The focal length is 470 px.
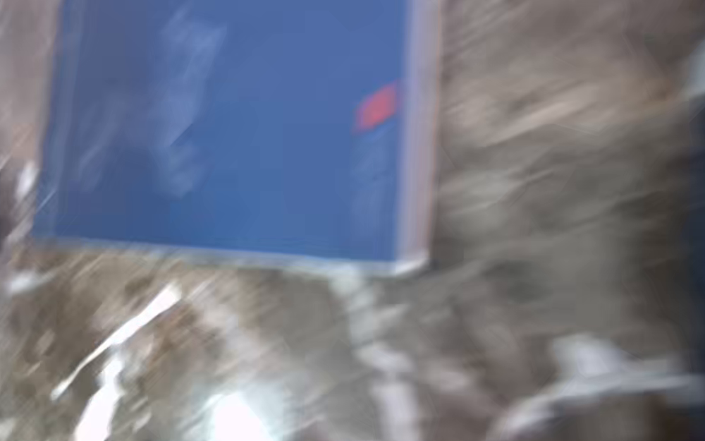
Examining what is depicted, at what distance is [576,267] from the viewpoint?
0.117 meters

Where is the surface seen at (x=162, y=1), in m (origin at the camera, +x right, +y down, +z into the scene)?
(-0.061, -0.065, 0.143)

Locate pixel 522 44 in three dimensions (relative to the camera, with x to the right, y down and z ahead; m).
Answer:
(0.040, -0.040, 0.126)

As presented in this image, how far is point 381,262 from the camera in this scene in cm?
10.6

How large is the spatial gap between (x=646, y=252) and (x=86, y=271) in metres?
0.156

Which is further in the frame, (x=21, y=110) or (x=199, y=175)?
(x=21, y=110)

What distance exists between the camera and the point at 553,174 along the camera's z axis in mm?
120

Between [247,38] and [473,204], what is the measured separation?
2.93 inches

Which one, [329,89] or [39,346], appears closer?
[329,89]

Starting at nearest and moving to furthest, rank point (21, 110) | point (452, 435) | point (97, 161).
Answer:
point (452, 435) < point (97, 161) < point (21, 110)

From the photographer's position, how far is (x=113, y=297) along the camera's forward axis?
144 mm

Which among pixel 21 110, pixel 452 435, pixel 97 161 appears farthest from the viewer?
pixel 21 110

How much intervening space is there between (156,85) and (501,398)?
4.91 inches

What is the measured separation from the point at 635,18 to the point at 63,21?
6.77 inches

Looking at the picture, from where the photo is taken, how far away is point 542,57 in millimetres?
125

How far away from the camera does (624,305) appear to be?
114 mm

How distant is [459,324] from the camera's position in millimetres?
121

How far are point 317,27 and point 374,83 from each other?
2.3 cm

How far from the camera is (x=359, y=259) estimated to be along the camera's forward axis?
0.108m

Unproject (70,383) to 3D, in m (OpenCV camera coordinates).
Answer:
(-0.094, 0.051, 0.143)

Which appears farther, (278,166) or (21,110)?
(21,110)

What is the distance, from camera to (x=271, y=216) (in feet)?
0.393

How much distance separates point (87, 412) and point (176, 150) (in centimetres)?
8.4
